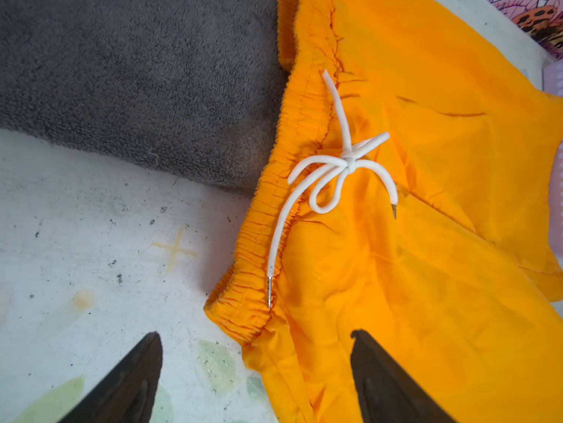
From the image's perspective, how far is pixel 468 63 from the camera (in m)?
0.30

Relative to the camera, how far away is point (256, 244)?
0.539 ft

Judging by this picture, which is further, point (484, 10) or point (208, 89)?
point (484, 10)

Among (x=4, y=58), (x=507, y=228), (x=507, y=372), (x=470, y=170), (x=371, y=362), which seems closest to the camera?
(x=371, y=362)

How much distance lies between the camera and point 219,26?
0.581ft

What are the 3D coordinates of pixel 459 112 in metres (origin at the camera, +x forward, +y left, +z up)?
(0.308, -0.206, 0.108)

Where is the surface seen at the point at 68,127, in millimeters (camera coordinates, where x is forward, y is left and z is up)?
(129, 122, 45)

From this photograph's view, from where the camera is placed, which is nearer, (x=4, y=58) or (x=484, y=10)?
(x=4, y=58)

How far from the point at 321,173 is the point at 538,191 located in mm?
387

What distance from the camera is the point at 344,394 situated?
195mm

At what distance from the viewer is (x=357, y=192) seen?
213 millimetres

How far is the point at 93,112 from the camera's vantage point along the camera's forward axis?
134 mm

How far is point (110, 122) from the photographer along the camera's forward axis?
13.7cm

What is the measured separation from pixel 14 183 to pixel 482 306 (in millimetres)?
392

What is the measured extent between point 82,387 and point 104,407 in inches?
5.31

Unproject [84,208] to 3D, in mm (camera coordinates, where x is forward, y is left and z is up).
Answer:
(154, 133, 2)

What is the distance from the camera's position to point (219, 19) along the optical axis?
17.7 centimetres

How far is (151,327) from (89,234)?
0.07m

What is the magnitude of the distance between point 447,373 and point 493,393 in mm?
60

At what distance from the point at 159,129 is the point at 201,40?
7.2cm

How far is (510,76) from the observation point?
33.0 centimetres

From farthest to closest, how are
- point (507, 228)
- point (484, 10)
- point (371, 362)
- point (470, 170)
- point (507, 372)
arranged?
1. point (484, 10)
2. point (507, 228)
3. point (470, 170)
4. point (507, 372)
5. point (371, 362)
